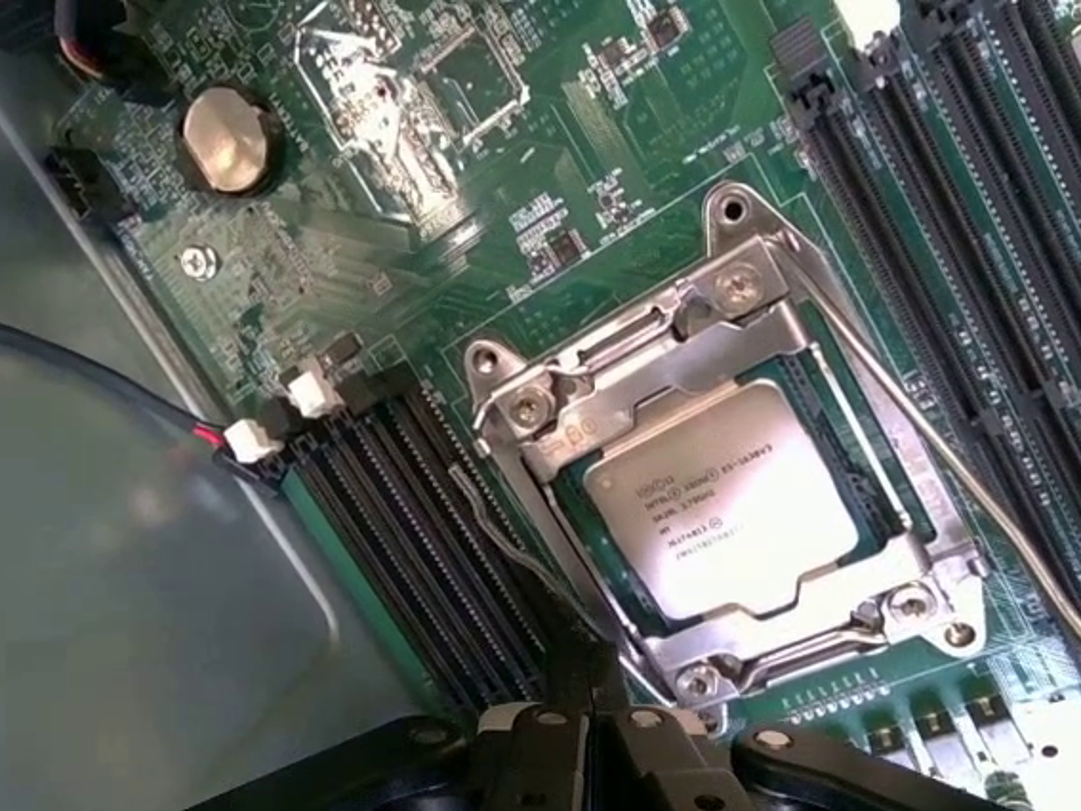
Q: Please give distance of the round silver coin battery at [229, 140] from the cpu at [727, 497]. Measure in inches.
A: 4.9
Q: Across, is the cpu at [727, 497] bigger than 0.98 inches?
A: Yes.
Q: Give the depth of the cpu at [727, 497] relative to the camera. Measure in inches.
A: 5.8
